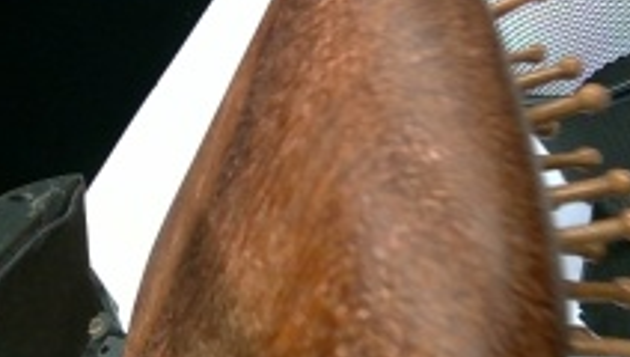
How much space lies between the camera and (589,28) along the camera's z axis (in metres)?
0.258

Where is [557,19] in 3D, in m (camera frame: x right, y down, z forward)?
(0.094, -0.062, 0.257)

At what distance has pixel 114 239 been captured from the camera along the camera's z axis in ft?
1.635

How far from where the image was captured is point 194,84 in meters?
0.528

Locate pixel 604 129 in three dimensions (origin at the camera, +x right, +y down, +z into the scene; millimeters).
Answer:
(93, -16, 214)

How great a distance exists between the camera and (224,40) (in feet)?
1.747

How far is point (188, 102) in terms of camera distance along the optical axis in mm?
523

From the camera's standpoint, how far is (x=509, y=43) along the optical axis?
0.846ft

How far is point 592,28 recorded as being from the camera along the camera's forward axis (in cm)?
25.8

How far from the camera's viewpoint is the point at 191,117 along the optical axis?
0.510m

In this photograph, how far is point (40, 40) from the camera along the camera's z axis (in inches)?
49.23
